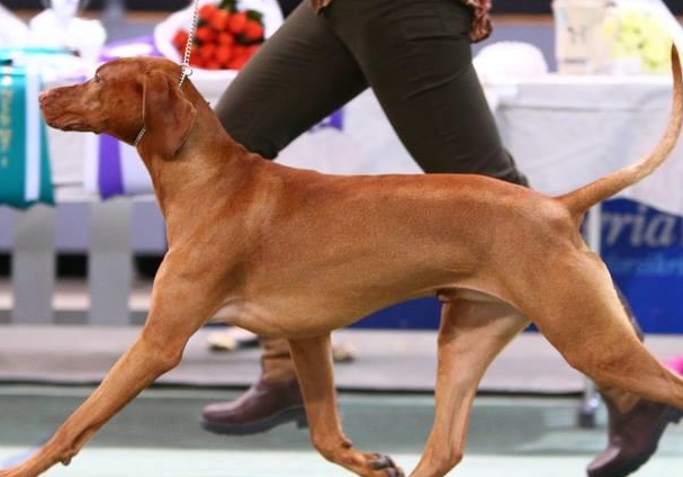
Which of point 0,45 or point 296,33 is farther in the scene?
point 0,45

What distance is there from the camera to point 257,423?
23.8 ft

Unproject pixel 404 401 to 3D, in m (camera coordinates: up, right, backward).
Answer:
(-0.50, 0.19, -9.82)

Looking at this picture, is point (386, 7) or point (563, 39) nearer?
point (386, 7)

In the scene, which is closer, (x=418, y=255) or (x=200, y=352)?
(x=418, y=255)

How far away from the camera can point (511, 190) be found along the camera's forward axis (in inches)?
228

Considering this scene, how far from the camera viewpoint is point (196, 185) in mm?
5947

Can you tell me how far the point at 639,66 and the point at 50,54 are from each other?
1653 mm

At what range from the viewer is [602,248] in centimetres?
1051

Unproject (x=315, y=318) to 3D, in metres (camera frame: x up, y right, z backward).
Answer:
(-0.15, -0.05, -5.92)

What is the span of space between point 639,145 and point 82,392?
2.25 m

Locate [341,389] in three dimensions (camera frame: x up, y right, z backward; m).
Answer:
(-0.48, 0.00, -10.15)

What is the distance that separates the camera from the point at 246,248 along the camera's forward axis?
5887mm

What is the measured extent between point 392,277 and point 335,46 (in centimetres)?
90

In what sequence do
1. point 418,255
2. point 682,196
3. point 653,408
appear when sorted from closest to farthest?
point 418,255, point 653,408, point 682,196

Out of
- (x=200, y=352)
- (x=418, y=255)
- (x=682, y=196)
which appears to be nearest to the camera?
(x=418, y=255)

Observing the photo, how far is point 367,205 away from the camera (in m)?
5.84

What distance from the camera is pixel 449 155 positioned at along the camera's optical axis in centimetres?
647

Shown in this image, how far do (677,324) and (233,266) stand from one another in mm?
4784

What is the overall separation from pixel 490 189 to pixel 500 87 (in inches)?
113

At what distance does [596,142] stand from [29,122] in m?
1.53

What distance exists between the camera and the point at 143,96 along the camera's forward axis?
587 cm

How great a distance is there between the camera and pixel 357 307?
233 inches
